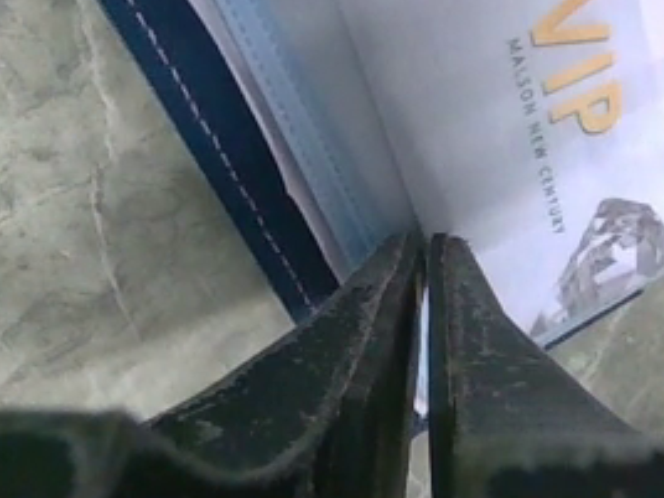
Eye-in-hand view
Query: I'd like the distance from the camera to the surface at (333, 184). Roughly is fine.
Result: 14 cm
Query: I'd like the distance from the camera to the surface at (385, 112). Roughly is fine.
Result: 14 cm
Query: I'd like the distance from the camera to the surface at (182, 192). Roughly is fine.
Result: 14 cm
